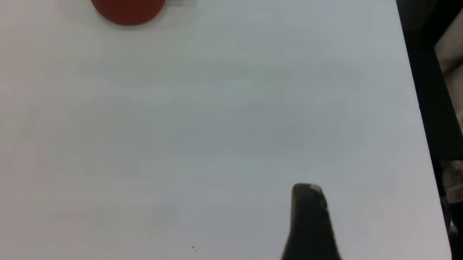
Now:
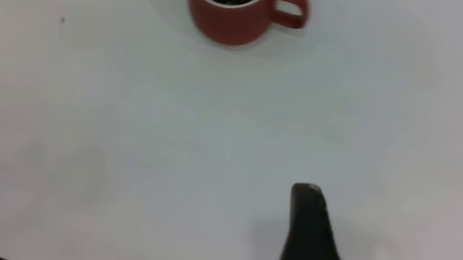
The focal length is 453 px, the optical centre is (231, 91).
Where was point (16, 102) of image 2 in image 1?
out of view
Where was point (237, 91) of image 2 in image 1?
[150, 57]
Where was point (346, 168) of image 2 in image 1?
[257, 90]
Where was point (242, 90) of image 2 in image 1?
[154, 55]
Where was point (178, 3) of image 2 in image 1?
[81, 5]
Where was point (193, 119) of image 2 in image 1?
[118, 87]
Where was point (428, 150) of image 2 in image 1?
[317, 60]
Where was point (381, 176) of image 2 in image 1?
[286, 88]
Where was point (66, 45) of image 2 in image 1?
out of view
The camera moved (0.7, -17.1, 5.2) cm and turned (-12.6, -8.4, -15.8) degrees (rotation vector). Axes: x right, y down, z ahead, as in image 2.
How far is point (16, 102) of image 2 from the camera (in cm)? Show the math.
Match in image 1: out of view, so can't triangulate
Depth by eye ~ 46.3 cm
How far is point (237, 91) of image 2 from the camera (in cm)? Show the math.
Match in image 1: (150, 57)
Lens distortion: small
Without the rotation = (150, 57) rotated by (12.6, 8.4, 15.8) degrees = (241, -57)
Shift in y = -57 - 91 = -148 px
Pixels from centre = -57 - 91 = -148 px
Depth = (focal length * move down - pixels from centre * move ahead) / shift = (453 * (-17.1) - (-148) * 5.2) / (-148) = (-7746.3 - (-769.6)) / (-148) = -6976.7 / (-148) = 47.1 cm
